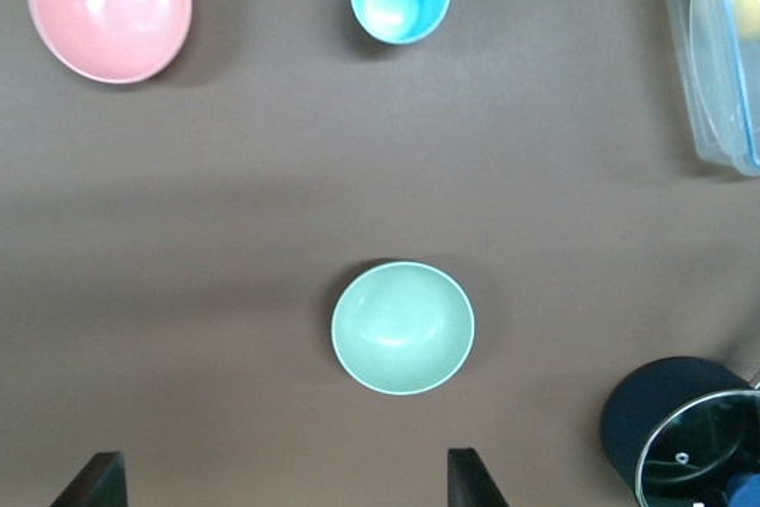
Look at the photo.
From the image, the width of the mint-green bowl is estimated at 13.7 cm.
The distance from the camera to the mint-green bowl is 56.4 cm.
